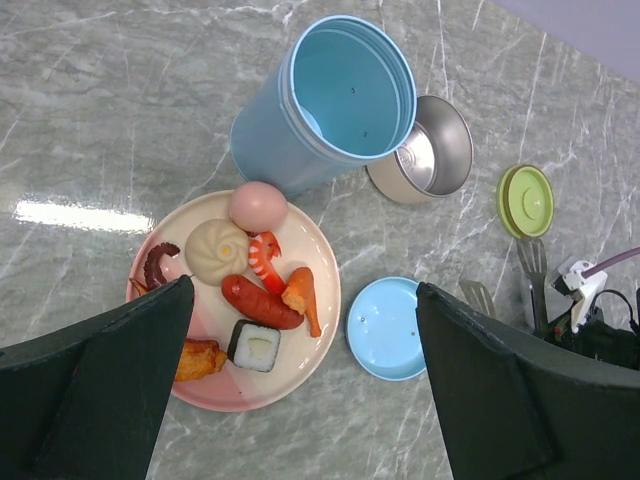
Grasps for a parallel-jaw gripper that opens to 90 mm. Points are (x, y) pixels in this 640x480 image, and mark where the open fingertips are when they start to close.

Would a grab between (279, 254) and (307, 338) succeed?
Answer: Yes

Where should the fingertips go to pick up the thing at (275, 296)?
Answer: [[179, 259], [275, 261]]

